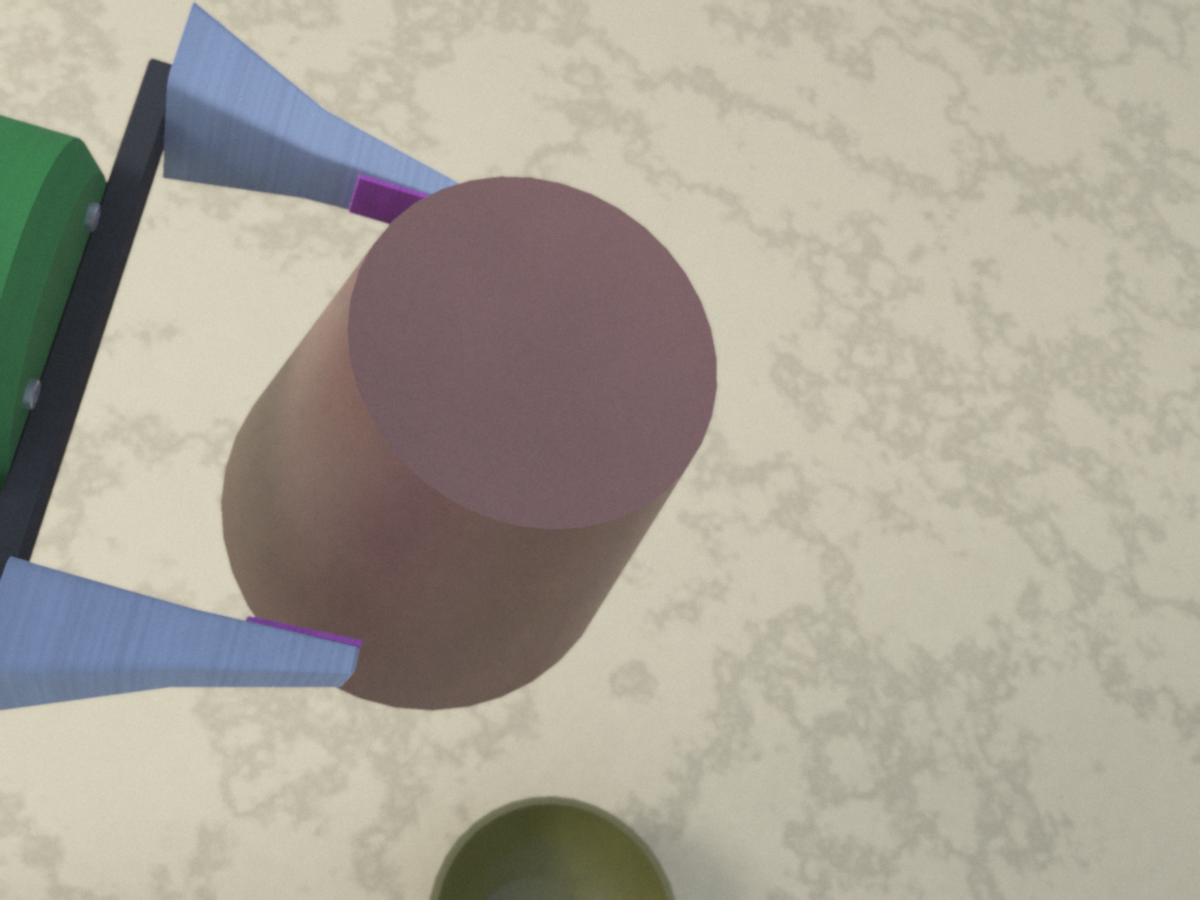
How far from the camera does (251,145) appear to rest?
0.831ft

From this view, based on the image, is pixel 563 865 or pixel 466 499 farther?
pixel 563 865

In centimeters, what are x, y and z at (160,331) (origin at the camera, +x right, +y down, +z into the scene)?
(-19.5, -5.3, 59.9)

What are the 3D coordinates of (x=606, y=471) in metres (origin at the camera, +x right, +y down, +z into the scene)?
(0.001, 0.003, 0.210)

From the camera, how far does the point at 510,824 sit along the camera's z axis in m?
0.507

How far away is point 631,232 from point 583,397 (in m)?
0.032

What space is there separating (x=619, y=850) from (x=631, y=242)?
1.127 feet

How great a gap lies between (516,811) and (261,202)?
32.3 cm

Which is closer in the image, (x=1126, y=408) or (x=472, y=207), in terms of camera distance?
(x=472, y=207)

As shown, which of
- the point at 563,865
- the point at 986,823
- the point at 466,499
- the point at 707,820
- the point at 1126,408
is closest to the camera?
the point at 466,499

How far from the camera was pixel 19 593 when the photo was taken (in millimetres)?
203

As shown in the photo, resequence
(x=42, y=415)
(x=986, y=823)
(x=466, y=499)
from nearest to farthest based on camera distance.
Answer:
1. (x=466, y=499)
2. (x=42, y=415)
3. (x=986, y=823)

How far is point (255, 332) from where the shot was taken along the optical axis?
24.12 inches

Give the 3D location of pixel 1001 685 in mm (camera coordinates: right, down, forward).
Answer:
(189, 111, 634)

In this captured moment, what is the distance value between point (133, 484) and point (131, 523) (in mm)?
18

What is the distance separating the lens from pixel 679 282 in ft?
0.742

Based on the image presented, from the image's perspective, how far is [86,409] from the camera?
0.570 metres

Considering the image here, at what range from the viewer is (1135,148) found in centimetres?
87.4

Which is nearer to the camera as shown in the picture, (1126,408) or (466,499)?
(466,499)

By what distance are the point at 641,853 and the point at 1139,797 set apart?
26.3cm

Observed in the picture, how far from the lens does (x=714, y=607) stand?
610 mm

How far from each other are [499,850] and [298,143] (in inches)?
13.17

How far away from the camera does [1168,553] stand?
0.706 m
